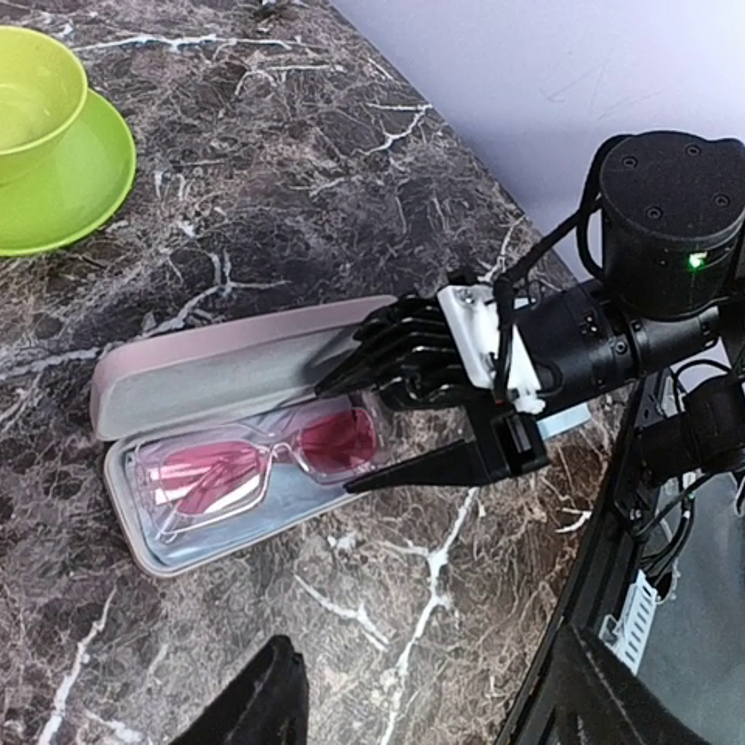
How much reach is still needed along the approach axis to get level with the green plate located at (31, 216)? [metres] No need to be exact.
approx. 0.19 metres
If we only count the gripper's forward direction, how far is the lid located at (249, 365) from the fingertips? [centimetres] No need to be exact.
approx. 15 centimetres
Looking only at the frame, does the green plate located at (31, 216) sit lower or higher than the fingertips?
higher
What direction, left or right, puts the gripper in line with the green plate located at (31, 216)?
left
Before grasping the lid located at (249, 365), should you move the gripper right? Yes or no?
no
